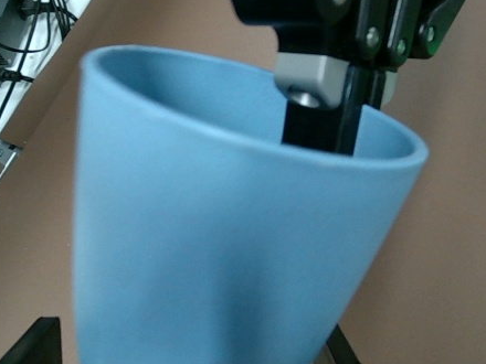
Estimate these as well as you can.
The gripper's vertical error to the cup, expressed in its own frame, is 5.0 cm up.
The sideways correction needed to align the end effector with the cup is 1.3 cm to the right.
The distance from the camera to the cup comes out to 10.0 cm.
